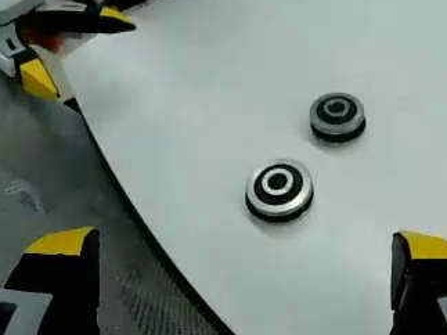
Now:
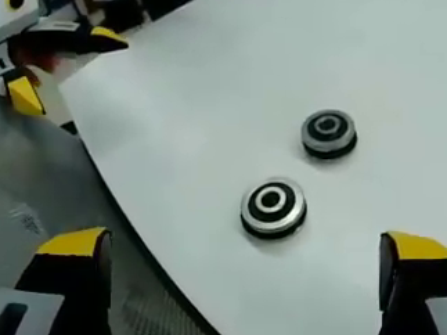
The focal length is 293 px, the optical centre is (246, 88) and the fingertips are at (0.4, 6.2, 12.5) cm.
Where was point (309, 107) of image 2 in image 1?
[317, 90]
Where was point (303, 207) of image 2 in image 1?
[310, 191]
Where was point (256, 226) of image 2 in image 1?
[261, 208]
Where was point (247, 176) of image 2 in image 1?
[251, 158]
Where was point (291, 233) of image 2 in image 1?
[296, 217]
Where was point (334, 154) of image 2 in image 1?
[342, 137]
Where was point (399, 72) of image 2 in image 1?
[408, 59]
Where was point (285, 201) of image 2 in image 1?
[292, 184]
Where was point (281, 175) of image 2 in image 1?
[288, 156]
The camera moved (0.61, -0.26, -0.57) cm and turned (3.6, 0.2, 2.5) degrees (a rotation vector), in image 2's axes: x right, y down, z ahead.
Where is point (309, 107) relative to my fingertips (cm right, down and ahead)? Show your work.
Same point in image 1: (317, 90)
Lens distortion: small
Without the rotation = (317, 90) rotated by (-3.6, -0.2, -2.5) degrees = (316, 105)
Parallax in x = 316 − 309 = 7 px, too small to triangulate
Estimated depth ≈ 27.2 cm
Right of the camera = (x − centre x) × depth ÷ focal length = (309 − 246) × 27.2 ÷ 293 = 5.8 cm
Down from the camera = (y − centre y) × depth ÷ focal length = (107 − 88) × 27.2 ÷ 293 = 1.8 cm
Offset = (right, down, depth) − fingertips = (5.8, 1.8, 27.2) − (0.4, 6.2, 12.5) = (5.4, -4.4, 14.7) cm
Is that point where the fingertips would close? no
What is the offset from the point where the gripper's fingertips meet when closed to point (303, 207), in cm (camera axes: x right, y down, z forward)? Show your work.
Same point in image 1: (310, 191)
Lens distortion: noticeable, but triangulation still works here
Without the rotation = (310, 191) rotated by (-3.6, -0.2, -2.5) degrees = (315, 209)
Parallax in x = 315 − 303 = 12 px
Pixels from centre = 315 − 246 = 69 px
Depth = (focal length × move right − pixels from centre × move ahead) ÷ parallax = (293 × 0.61 − 69 × (-0.57)) ÷ 12 = (178.73 − (-39.33)) ÷ 12 = 218.06 ÷ 12 = 18.2 cm
Right of the camera ≈ 3.8 cm
Down from the camera ≈ 7.9 cm
Offset = (right, down, depth) − fingertips = (3.8, 7.9, 18.2) − (0.4, 6.2, 12.5) = (3.4, 1.7, 5.7) cm
Is that point where the fingertips would close? no
